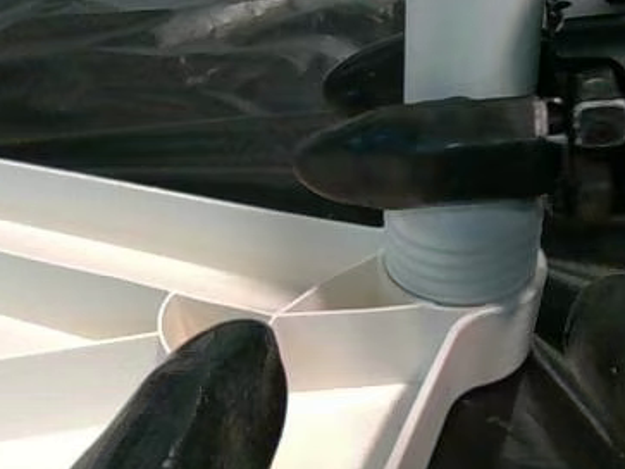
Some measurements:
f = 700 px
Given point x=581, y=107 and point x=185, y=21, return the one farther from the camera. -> point x=185, y=21
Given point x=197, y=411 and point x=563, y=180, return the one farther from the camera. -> point x=563, y=180
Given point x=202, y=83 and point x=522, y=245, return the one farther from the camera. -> point x=202, y=83
